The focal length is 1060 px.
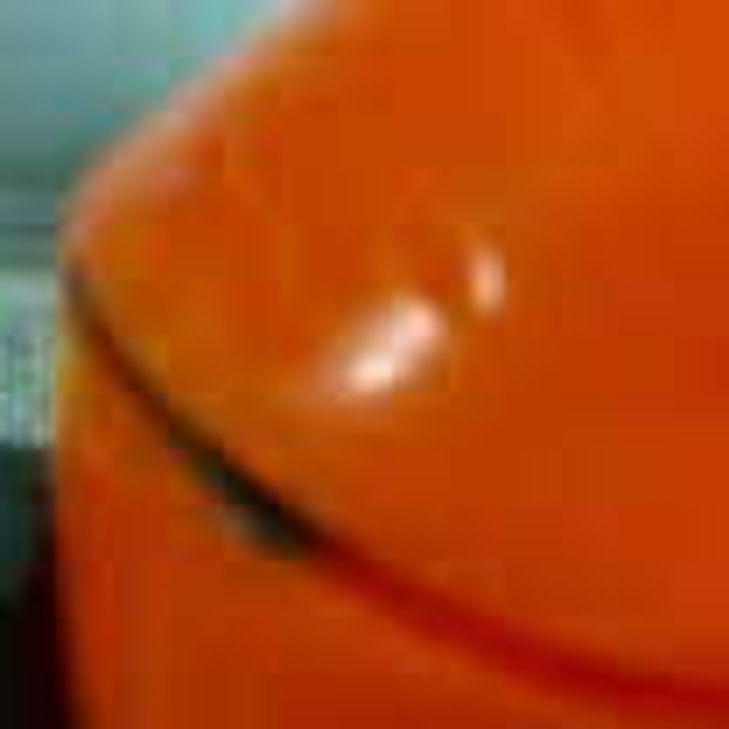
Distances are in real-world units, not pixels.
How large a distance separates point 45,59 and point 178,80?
3.0cm

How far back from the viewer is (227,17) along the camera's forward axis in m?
0.240

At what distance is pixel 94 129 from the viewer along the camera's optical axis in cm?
25.1

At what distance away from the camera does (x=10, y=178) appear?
257mm

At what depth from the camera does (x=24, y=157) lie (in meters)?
0.255

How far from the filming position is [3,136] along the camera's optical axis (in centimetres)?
25.3

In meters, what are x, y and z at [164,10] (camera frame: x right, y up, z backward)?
(-0.044, 0.078, -0.240)

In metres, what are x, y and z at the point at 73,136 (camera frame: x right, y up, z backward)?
(-0.067, 0.053, -0.252)

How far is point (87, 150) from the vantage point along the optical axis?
0.253 m

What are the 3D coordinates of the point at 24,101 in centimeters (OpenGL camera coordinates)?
(-7.7, 6.0, -25.0)

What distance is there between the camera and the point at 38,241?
264 millimetres

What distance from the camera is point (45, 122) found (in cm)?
25.1

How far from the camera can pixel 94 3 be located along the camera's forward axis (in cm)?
24.1
